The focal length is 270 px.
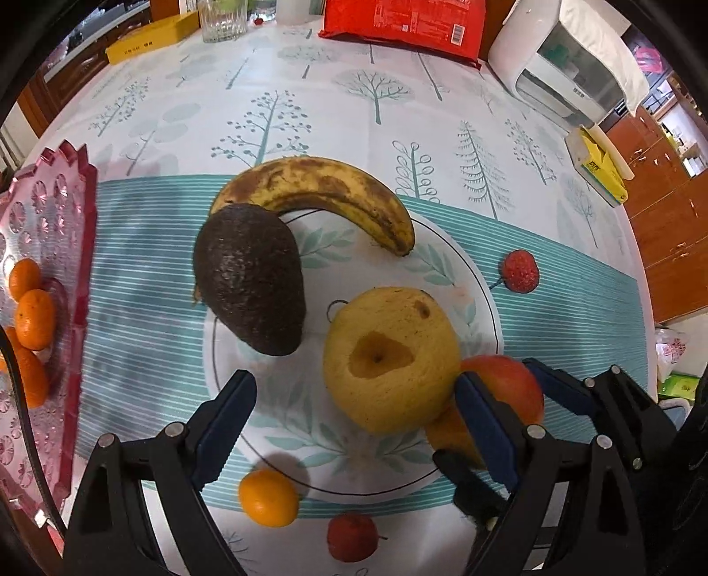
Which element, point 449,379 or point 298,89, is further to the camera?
point 298,89

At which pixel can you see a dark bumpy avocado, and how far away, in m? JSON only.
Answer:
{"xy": [252, 279], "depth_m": 0.115}

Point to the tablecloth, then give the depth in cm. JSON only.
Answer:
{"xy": [310, 88], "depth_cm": 22.3}

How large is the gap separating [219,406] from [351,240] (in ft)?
0.436

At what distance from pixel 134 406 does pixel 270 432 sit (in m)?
0.094

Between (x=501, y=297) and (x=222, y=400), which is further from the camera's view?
(x=501, y=297)

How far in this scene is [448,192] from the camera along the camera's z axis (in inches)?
8.36

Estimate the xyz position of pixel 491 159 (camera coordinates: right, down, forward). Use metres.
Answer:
(0.154, -0.156, 0.244)

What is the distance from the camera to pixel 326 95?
0.731 feet

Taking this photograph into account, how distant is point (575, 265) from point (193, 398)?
37.5 centimetres

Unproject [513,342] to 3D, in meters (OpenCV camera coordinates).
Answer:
(0.127, 0.033, 0.186)

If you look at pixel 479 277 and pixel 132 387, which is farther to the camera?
pixel 479 277

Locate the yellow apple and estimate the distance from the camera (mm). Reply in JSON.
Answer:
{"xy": [391, 358], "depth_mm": 113}

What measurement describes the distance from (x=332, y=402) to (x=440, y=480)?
95 mm

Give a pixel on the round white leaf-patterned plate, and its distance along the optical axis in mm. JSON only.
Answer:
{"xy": [479, 283], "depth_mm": 193}

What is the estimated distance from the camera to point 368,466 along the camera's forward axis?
0.144 meters

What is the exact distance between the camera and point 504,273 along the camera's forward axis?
0.188 m

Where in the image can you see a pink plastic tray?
(67, 248)

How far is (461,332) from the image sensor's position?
179mm

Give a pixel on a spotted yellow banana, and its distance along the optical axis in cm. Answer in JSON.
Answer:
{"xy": [318, 195], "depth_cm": 16.1}

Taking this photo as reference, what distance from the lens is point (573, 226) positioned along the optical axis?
0.252 meters

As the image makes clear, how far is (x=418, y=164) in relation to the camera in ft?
0.705

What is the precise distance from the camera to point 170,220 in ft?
0.521
